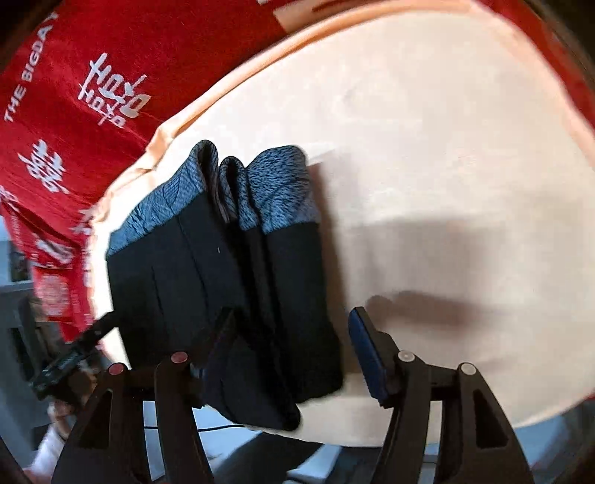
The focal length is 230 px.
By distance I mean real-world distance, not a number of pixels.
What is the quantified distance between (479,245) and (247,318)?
0.159 m

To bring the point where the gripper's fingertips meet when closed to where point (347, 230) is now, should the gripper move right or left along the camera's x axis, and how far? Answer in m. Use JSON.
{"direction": "right", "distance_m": 0.038}

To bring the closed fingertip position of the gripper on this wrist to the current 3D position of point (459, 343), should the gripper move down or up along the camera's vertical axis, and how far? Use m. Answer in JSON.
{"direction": "down", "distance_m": 0.027}

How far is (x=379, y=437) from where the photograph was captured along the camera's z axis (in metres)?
0.142

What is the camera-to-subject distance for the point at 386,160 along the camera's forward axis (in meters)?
0.151

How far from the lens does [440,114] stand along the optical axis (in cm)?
13.2

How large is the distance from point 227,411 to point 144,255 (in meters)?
0.153

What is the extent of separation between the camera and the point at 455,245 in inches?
5.01

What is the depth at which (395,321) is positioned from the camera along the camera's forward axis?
0.142 metres

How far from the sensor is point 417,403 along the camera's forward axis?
1.89 inches

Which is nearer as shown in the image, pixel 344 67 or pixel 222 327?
pixel 222 327

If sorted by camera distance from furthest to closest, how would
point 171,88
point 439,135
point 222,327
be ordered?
1. point 171,88
2. point 439,135
3. point 222,327

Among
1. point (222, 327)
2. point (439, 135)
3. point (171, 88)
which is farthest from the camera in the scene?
point (171, 88)

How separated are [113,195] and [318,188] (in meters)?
0.538

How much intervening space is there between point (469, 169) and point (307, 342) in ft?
0.548

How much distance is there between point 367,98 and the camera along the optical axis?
165 millimetres

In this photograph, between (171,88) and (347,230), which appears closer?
(347,230)

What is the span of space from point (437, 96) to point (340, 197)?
0.432ft

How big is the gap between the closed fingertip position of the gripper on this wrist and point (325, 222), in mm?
75

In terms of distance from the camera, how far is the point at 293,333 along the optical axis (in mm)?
122

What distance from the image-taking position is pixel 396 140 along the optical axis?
148mm

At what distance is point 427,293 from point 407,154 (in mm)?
102

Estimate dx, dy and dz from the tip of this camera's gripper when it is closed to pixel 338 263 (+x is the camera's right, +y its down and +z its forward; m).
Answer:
(0.032, -0.029, 0.033)

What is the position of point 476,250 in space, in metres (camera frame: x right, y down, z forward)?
(0.126, -0.002, 0.120)

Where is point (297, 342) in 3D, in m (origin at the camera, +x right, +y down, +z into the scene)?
(0.002, 0.050, 0.121)

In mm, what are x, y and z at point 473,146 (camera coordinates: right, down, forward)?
(141, -84, 122)

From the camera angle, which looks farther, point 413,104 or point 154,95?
point 154,95
